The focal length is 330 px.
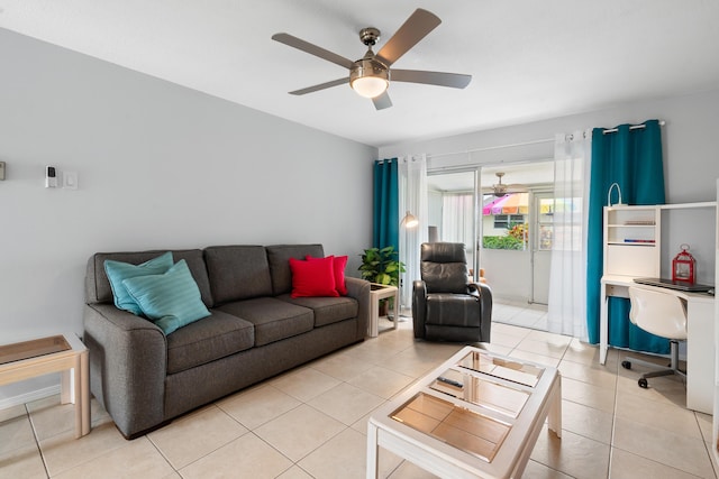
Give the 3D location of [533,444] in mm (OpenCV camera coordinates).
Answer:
(706, 837, 1338)

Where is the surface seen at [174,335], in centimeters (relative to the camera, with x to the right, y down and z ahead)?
(-115, 60, 204)

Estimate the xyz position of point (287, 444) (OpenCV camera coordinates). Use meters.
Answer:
(-0.40, 1.14, 1.83)

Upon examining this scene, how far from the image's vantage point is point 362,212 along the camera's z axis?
4.92 m

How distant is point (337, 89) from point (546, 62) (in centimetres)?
164

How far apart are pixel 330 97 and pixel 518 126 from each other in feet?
7.63

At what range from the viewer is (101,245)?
2.49 metres

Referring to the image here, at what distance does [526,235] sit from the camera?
17.6 ft

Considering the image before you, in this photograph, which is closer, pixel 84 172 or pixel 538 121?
pixel 84 172

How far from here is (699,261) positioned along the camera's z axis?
9.63 ft

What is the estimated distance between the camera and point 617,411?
86.0 inches

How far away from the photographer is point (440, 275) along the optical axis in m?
3.79

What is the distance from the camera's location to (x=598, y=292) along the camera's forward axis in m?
3.36

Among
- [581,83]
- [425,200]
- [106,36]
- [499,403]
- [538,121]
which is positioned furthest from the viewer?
[425,200]

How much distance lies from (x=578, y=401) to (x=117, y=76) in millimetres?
4164

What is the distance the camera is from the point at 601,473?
5.36 ft

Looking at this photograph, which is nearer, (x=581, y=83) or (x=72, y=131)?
(x=72, y=131)

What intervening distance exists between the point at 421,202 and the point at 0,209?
407 centimetres

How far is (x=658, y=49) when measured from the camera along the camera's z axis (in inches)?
88.0

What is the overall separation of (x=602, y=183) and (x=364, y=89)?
2817mm

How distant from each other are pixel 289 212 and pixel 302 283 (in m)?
0.97

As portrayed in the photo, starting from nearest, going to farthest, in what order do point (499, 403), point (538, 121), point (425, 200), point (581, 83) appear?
point (499, 403) → point (581, 83) → point (538, 121) → point (425, 200)

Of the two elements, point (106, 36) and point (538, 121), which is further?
point (538, 121)
